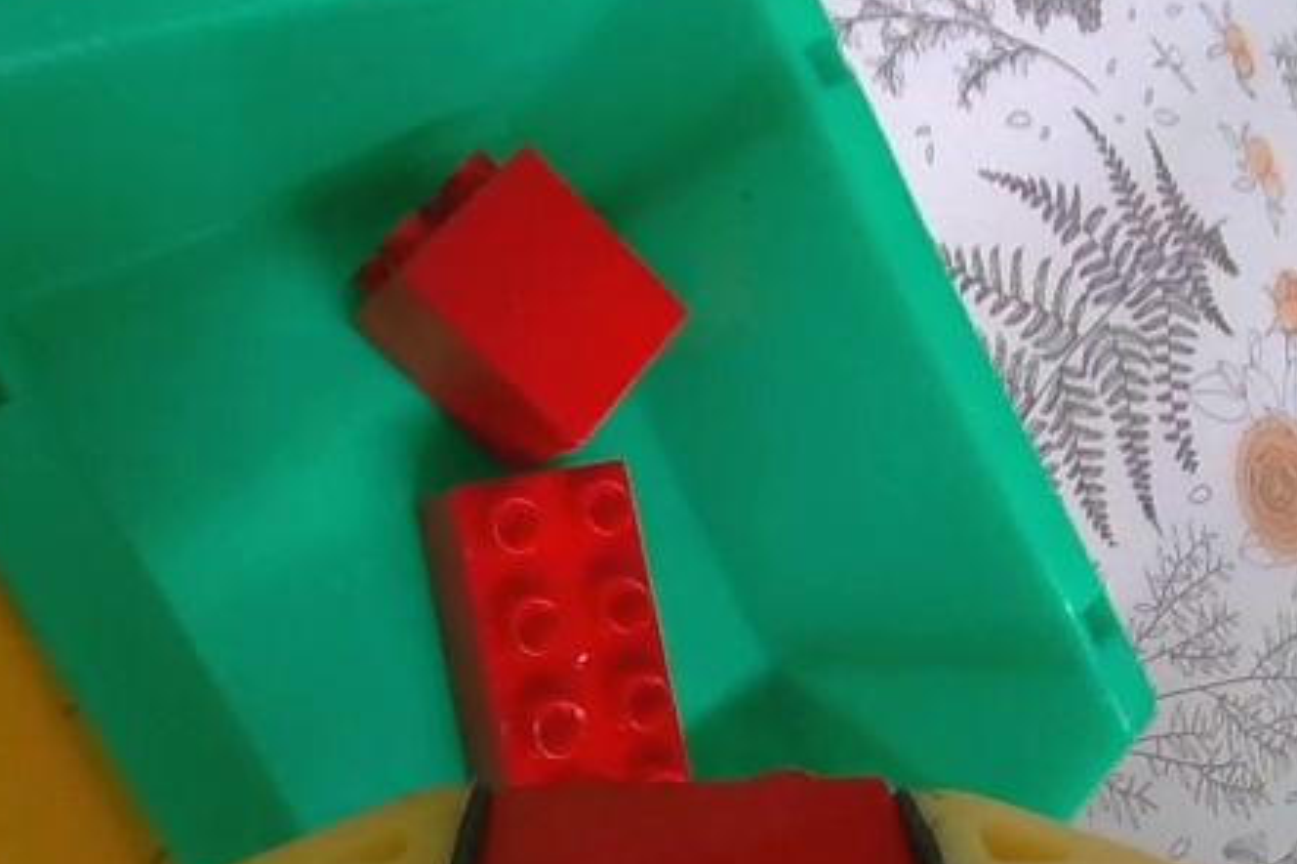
Relative to the photo, should the green rectangular plastic bin @ [89, 194] be pushed down or up so it arrives at the red studded plastic brick @ [537, 560]? down
In image coordinates, is the green rectangular plastic bin @ [89, 194] located right or left of the red studded plastic brick @ [537, 560]? left
Is the red lego @ [505, 297] thinner than 2.2 centimetres in width? Reply YES or NO. NO
Which direction, right or left, gets the red lego @ [505, 297] over to the green rectangular plastic bin @ [89, 194]? left
quick one: in the image, would the red studded plastic brick @ [537, 560] go down or up to get to the red lego @ [505, 297]? up
